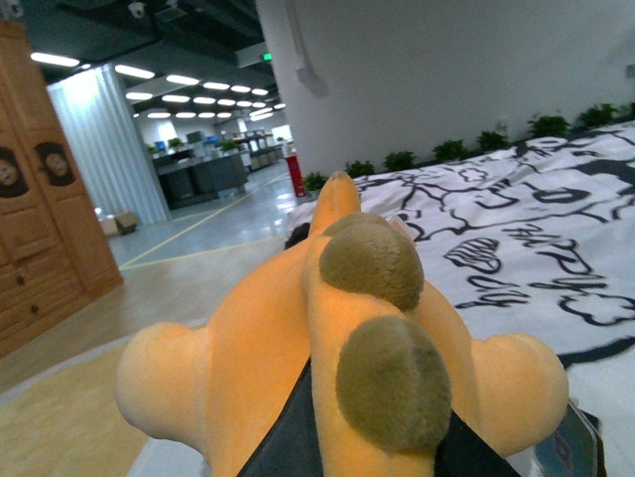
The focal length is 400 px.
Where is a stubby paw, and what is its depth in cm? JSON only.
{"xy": [393, 382], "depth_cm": 5.8}
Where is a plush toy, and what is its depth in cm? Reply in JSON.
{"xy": [333, 330], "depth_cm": 7.2}
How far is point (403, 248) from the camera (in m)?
0.082
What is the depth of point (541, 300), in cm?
38.9
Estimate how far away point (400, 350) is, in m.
0.060
